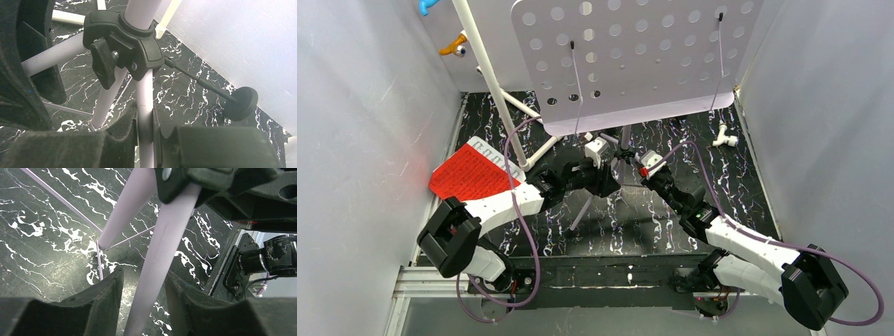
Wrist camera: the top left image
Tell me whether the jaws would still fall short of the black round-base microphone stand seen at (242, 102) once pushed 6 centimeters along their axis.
yes
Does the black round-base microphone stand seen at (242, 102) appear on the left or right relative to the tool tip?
right
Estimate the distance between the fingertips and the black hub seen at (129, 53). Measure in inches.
2.4 inches
